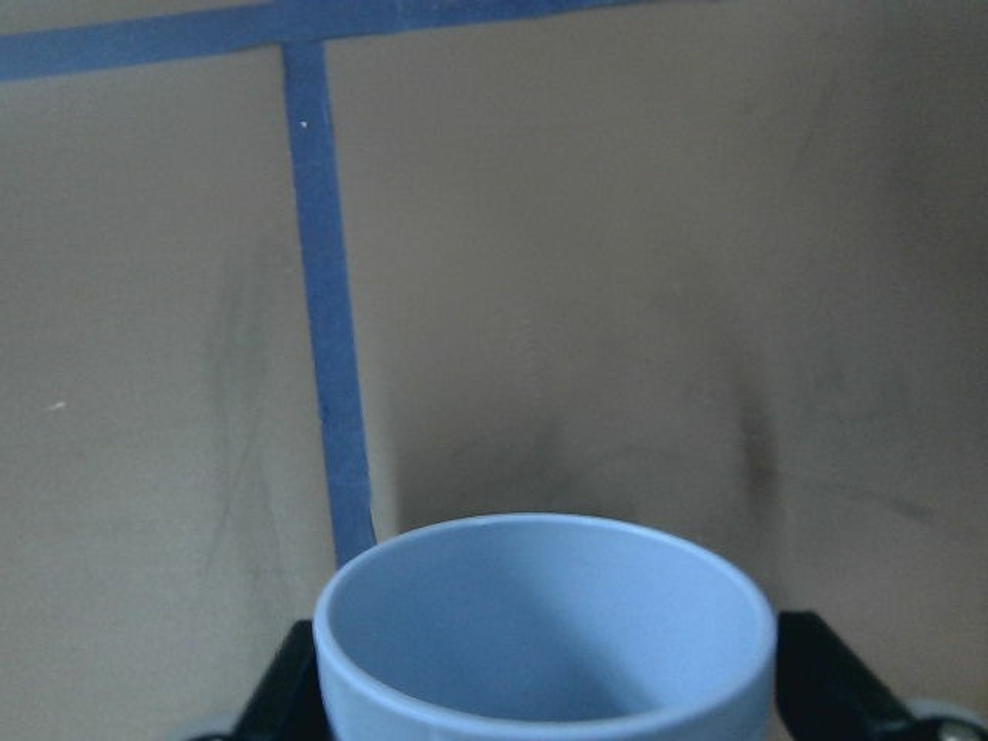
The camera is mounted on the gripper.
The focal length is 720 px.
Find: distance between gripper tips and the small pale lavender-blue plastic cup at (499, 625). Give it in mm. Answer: 16
